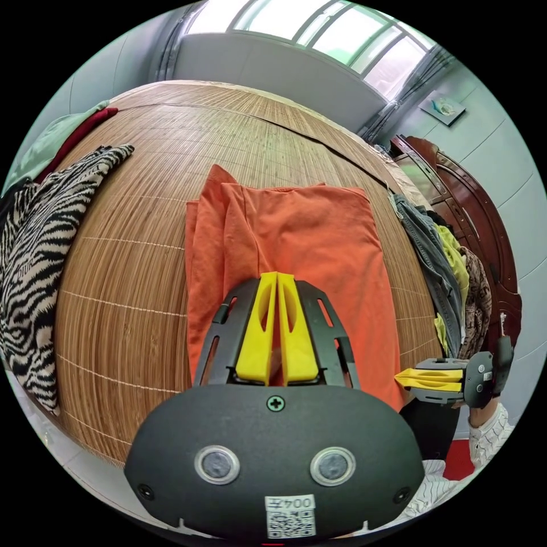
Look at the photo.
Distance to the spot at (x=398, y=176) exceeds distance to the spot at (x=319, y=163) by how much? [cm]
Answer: Depth-wise, the spot at (x=398, y=176) exceeds the spot at (x=319, y=163) by 56.8 cm.
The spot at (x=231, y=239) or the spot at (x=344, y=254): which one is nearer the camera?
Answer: Out of the spot at (x=231, y=239) and the spot at (x=344, y=254), closest to the camera is the spot at (x=231, y=239).
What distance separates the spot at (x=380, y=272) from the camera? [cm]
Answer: The spot at (x=380, y=272) appears at a camera distance of 25.3 cm.
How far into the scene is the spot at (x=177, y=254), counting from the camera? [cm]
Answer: The distance from the camera to the spot at (x=177, y=254) is 14.9 cm.
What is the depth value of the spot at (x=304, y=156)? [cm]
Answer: The spot at (x=304, y=156) lies at roughly 34.7 cm from the camera.
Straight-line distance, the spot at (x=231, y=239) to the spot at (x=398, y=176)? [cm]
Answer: From the spot at (x=231, y=239) to the spot at (x=398, y=176) it is 154.3 cm.
